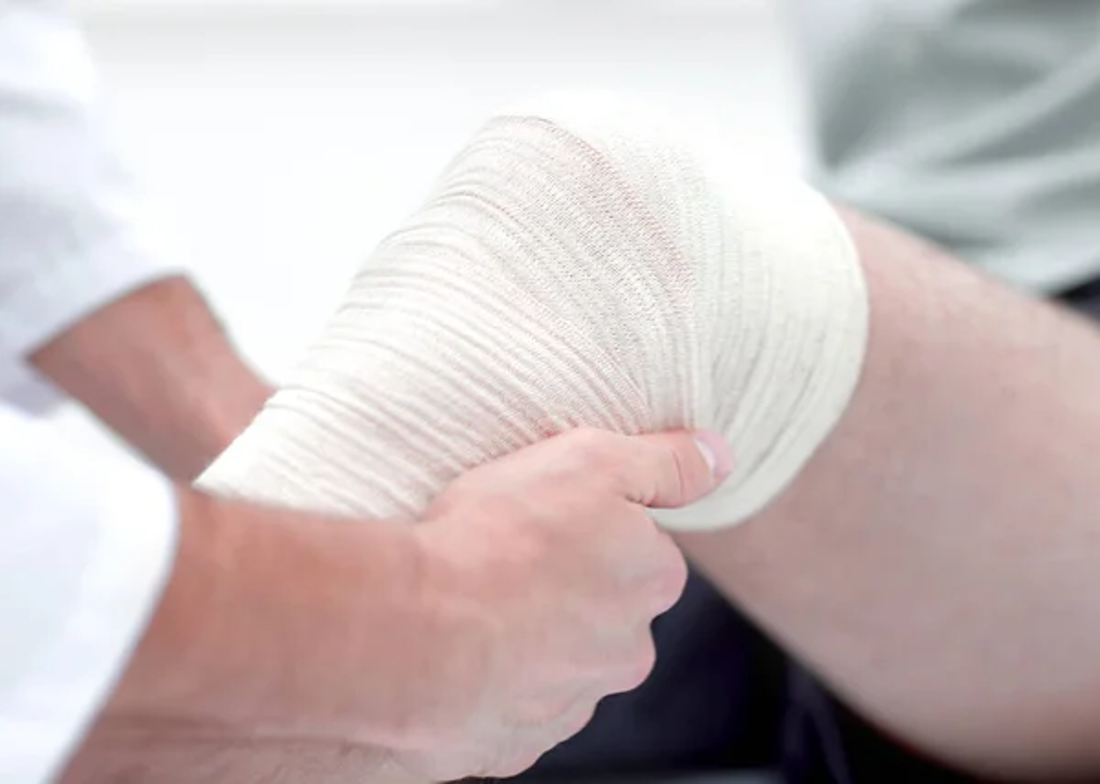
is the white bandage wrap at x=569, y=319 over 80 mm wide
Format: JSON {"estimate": true}
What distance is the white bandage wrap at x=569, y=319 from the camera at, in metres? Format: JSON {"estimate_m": 0.766}
